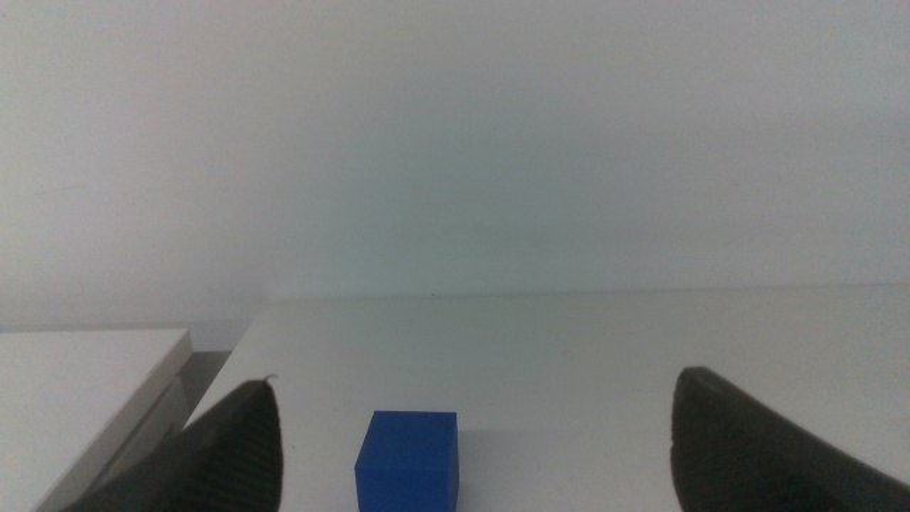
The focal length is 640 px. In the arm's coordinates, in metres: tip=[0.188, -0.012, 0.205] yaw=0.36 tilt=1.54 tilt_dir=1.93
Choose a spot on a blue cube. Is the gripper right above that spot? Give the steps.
Blue cube: at (405, 470)
Where the gripper would land: below the picture
Error right in the picture ≈ -0.028 m
Error up in the picture ≈ 0.165 m
Picture right, in the arm's axes = (cos(yaw), sin(yaw)) = (cos(0.36), sin(0.36)) = (0.936, 0.352)
Picture up, in the arm's axes = (-sin(yaw), cos(yaw)) = (-0.352, 0.936)
Move = error right · picture right + error up · picture up = -0.028 · (0.936, 0.352) + 0.165 · (-0.352, 0.936) = (-0.084, 0.145) m
Target = tip + move = (0.188, -0.012) + (-0.084, 0.145) = (0.104, 0.133) m
Length of the move = √((-0.084)² + 0.145²) = 0.168 m
Lined up (within 0.02 m)? 0.168 ≥ 0.02, so no
